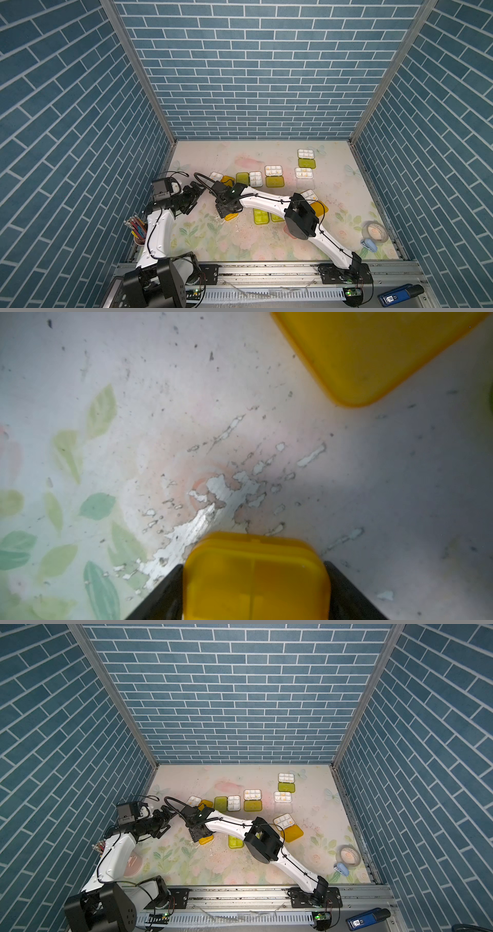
[INFO] tool tip to the closed orange-yellow pillbox near [255, 577]: 19 mm
